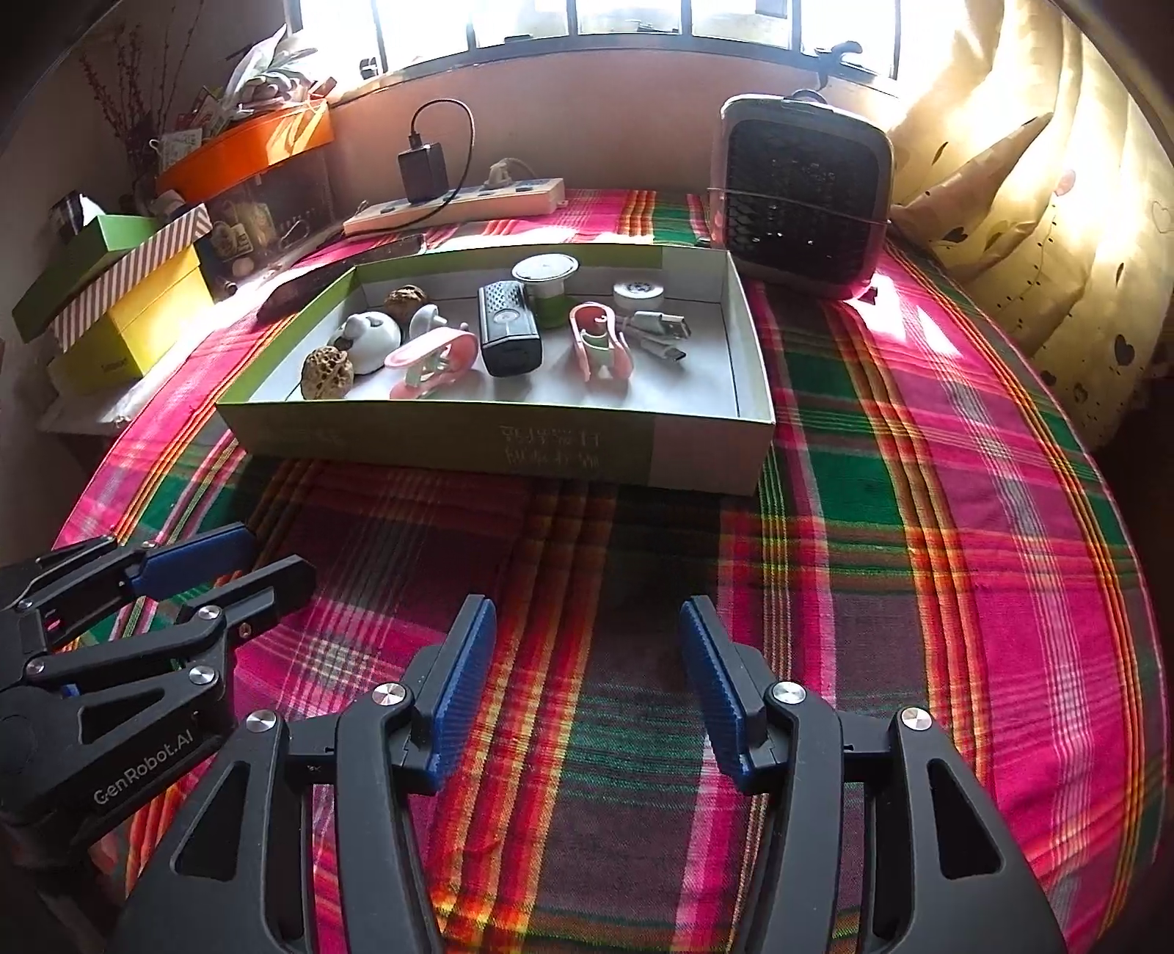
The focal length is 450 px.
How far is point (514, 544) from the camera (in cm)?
14.9
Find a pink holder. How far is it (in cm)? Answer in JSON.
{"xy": [601, 346], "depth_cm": 19.5}
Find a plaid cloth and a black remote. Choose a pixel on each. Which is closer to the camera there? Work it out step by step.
Plaid cloth: pixel (931, 544), depth ≈ 13.4 cm
Black remote: pixel (511, 346), depth ≈ 18.8 cm
Compare the depths: 13.4 < 18.8
Answer: plaid cloth
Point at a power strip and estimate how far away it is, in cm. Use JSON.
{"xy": [532, 197], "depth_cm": 37.2}
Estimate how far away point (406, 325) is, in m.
0.234
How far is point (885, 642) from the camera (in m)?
0.115
